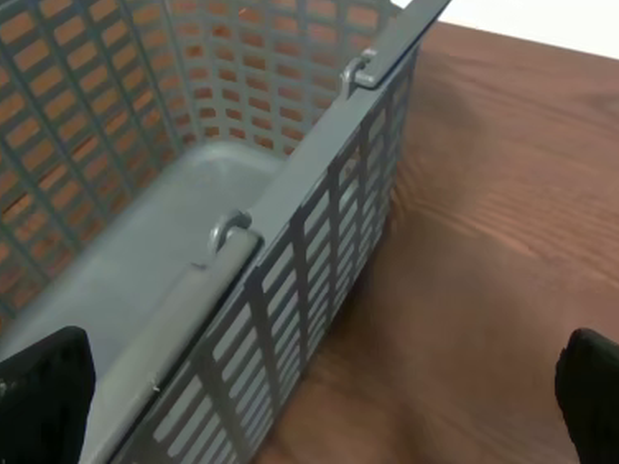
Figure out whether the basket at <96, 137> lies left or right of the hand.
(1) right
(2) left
2
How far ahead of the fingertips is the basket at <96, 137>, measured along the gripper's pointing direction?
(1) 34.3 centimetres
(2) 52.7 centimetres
1
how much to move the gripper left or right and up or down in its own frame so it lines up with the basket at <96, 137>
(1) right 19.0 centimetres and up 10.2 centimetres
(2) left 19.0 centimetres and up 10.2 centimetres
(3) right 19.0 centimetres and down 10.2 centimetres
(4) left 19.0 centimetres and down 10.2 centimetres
4
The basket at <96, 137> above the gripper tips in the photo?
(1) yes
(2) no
1
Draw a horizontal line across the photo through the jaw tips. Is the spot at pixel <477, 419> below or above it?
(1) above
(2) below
2
